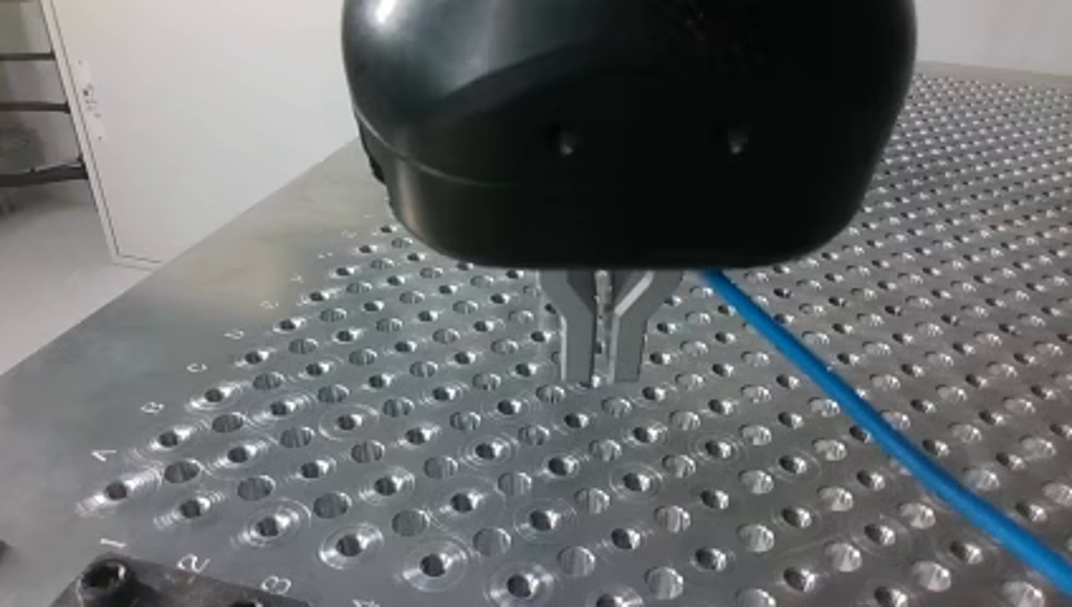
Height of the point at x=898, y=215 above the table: 0 mm
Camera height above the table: 138 mm
